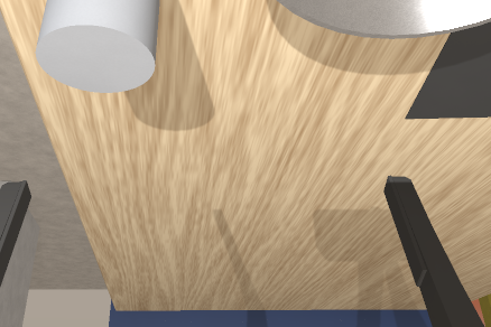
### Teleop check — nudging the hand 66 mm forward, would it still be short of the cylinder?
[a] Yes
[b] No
a

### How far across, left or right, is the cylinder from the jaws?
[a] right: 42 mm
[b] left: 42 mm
b

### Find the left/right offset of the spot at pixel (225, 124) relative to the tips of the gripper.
Right: 7 mm

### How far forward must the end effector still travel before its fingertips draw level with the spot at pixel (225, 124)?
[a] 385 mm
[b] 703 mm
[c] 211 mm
c

